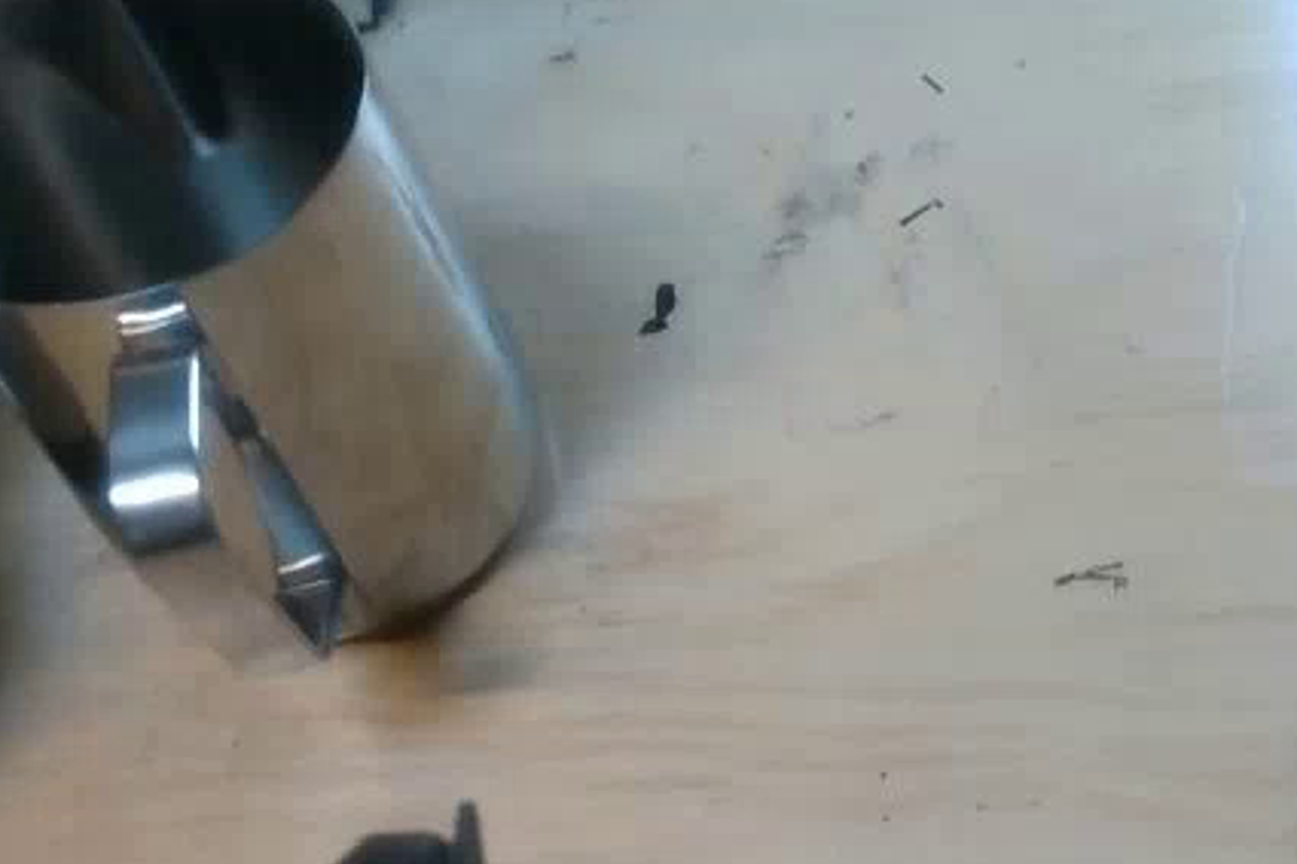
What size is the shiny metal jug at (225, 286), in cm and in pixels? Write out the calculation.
Actual size ≈ 11.5 cm
Opposite edges: (47, 2), (427, 606)
Apparent size = √((427 - 47)² + (606 - 2)²) = 714 px
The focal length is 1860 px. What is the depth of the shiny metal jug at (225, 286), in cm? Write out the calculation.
Distance = focal length × actual size / apparent size = 1860 × 11.5 / 714 = 30.0 cm
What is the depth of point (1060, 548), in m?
0.33
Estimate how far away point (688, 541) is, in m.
0.34
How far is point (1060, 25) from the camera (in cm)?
40.7
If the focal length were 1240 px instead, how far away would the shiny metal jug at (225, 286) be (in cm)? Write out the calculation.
Distance = focal length × actual size / apparent size = 1240 × 11.5 / 714 = 20.0 cm
